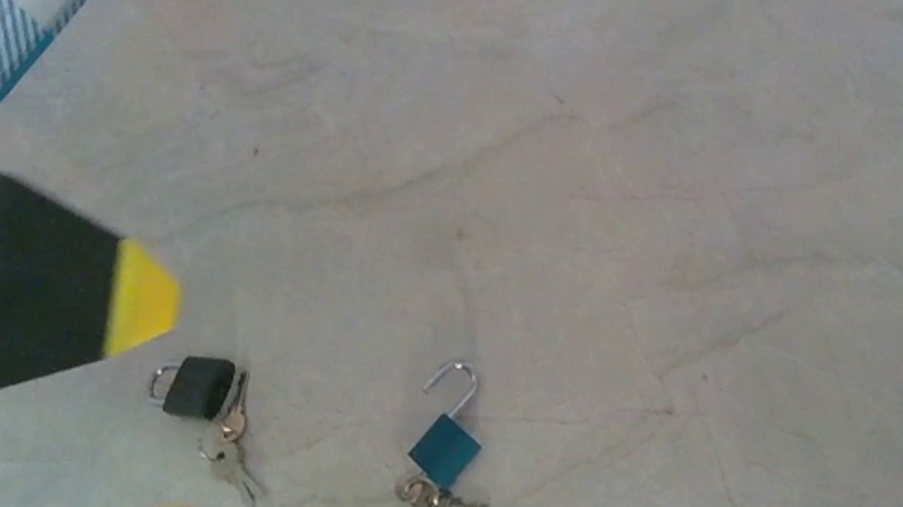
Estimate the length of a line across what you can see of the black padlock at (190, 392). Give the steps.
Actual size: about 3.0 cm
Endpoints: (188, 414), (195, 358)
Size in the image = sqrt((195 - 188)^2 + (414 - 358)^2) = 56 px
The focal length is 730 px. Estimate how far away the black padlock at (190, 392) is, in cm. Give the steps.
Depth = focal length * actual size / size in the image = 730 * 3.0 / 56 = 39.1 cm
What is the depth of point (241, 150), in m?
0.484
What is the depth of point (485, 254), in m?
0.380
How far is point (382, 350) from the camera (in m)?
0.369
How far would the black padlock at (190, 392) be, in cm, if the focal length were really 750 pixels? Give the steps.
Depth = focal length * actual size / size in the image = 750 * 3.0 / 56 = 40.2 cm
